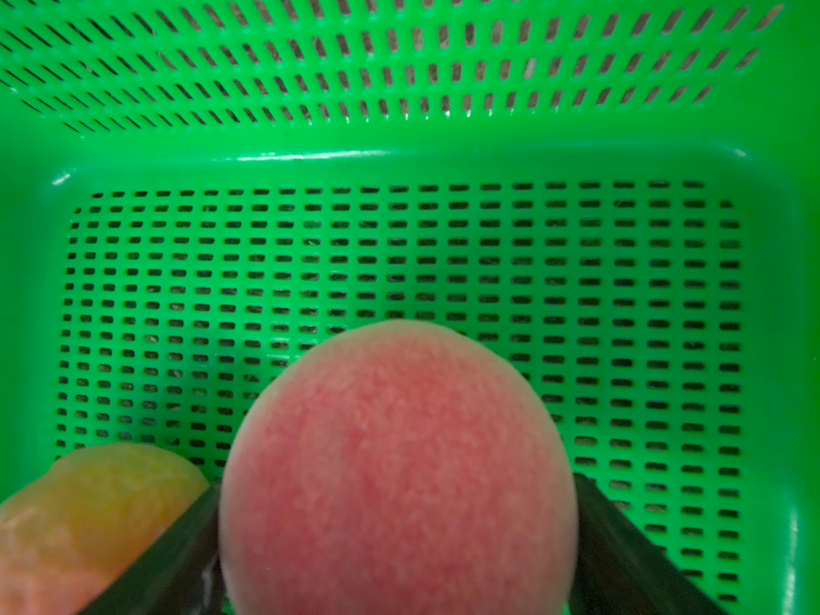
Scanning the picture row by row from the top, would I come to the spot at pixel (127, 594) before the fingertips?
no
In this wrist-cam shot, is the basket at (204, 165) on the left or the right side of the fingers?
left
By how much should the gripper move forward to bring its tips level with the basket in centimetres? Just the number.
9.8
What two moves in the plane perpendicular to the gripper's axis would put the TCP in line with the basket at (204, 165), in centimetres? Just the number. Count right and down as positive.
-8.6, -6.1
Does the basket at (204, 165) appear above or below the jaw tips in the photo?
above
